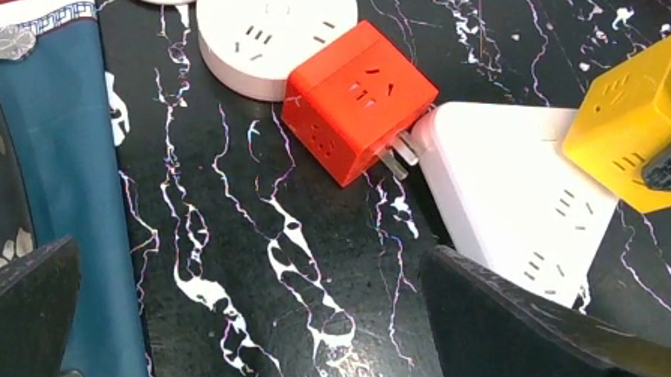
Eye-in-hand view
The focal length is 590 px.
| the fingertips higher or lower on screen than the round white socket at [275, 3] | lower |
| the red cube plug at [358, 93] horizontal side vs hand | right |
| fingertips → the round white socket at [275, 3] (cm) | 24.9 |
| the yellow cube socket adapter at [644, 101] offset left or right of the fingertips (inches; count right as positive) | 6.9 |
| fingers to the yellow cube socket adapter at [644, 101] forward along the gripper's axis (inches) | 4.6 |
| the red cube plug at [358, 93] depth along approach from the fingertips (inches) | 6.0 |
